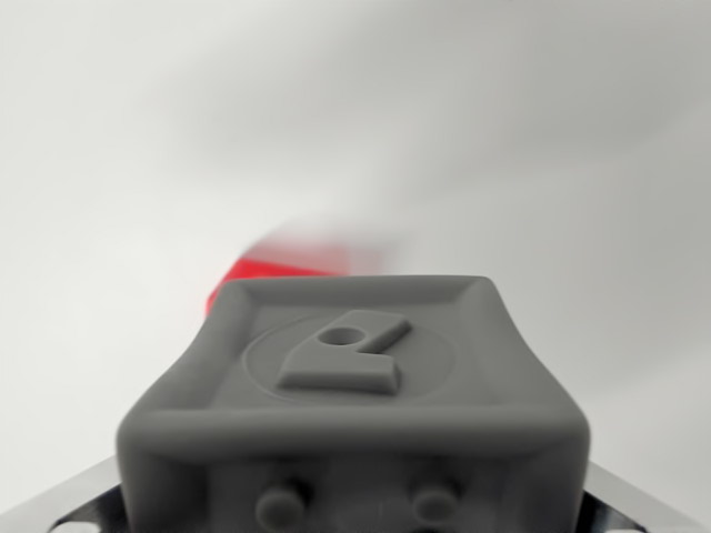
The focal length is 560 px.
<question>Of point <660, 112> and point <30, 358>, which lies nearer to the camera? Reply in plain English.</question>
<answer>Looks like point <660, 112>.</answer>
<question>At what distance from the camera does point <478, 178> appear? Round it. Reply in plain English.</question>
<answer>The depth is 0.25 m.</answer>
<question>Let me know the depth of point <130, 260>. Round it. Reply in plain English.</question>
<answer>0.27 m or so.</answer>
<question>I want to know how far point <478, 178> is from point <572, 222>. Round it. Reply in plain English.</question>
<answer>0.05 m or so.</answer>
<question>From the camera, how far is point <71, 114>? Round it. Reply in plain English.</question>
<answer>About 0.25 m.</answer>
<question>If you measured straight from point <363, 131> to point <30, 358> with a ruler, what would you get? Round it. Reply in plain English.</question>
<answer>Around 0.20 m, point to point.</answer>
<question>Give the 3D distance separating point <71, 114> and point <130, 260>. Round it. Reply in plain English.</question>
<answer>roughly 0.07 m</answer>
